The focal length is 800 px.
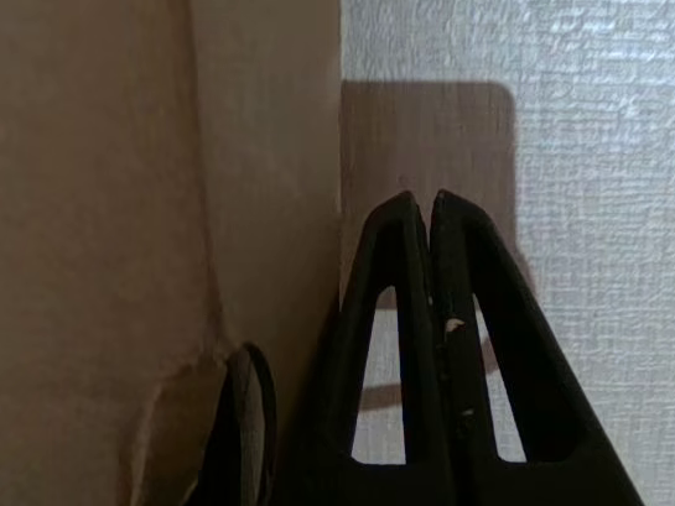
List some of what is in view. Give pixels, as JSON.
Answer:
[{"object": "torn notch", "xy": [221, 473]}]

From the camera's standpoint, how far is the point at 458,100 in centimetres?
17.9

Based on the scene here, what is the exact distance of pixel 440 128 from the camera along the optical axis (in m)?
0.182

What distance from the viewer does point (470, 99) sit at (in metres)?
0.178

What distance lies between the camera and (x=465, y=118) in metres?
0.180
